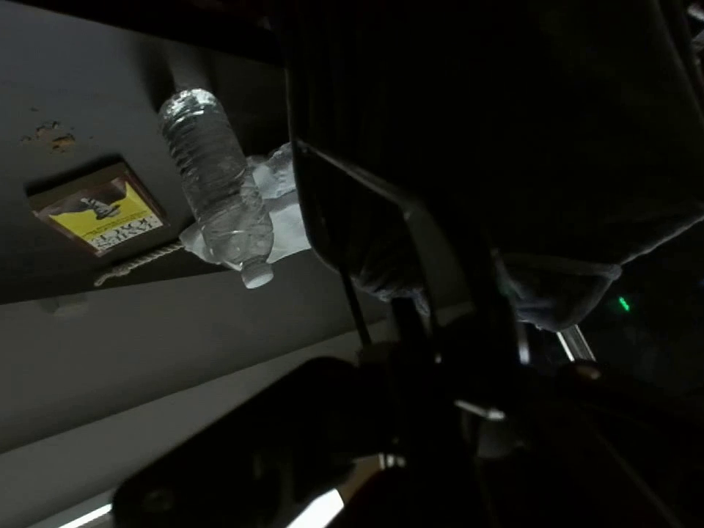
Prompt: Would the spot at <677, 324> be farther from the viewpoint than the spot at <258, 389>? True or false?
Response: True

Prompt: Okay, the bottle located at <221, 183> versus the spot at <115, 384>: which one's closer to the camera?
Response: The bottle located at <221, 183>

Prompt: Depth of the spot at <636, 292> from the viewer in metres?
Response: Approx. 1.72 meters

